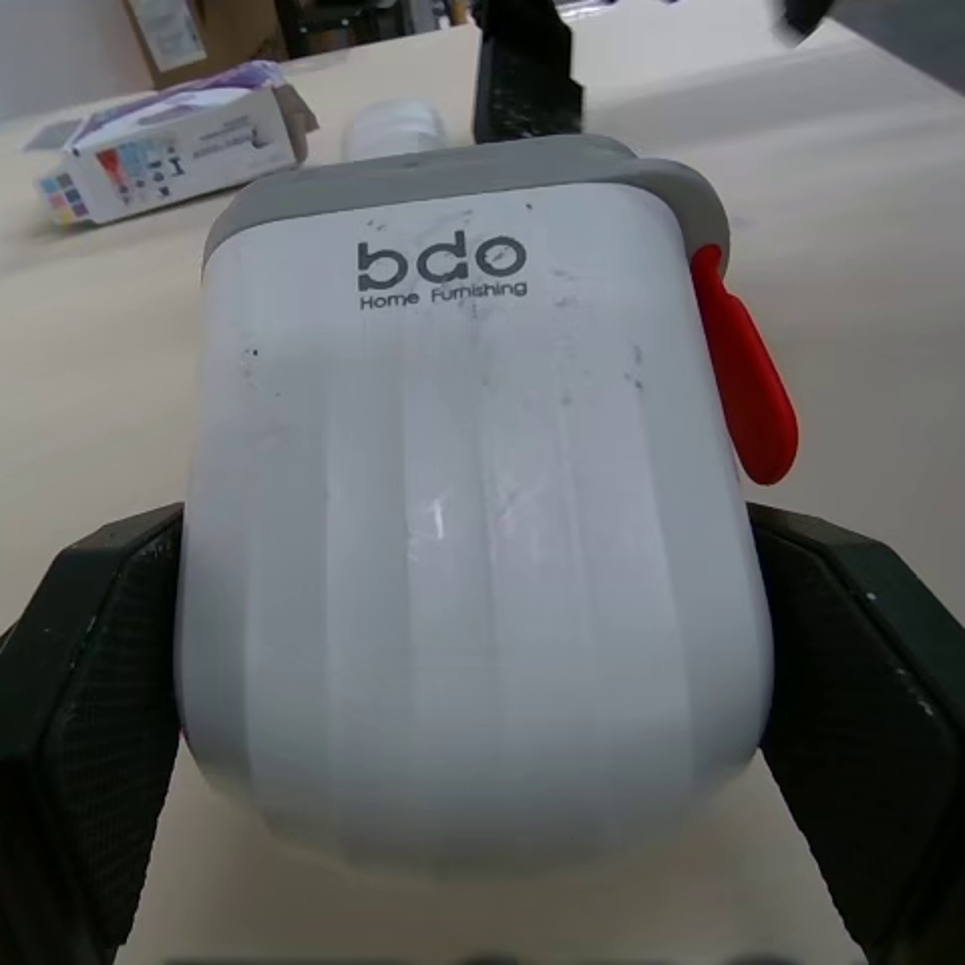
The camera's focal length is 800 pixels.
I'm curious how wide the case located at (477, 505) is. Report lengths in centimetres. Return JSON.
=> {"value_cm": 5.8}
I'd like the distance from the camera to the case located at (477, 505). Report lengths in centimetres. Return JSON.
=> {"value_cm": 7.6}
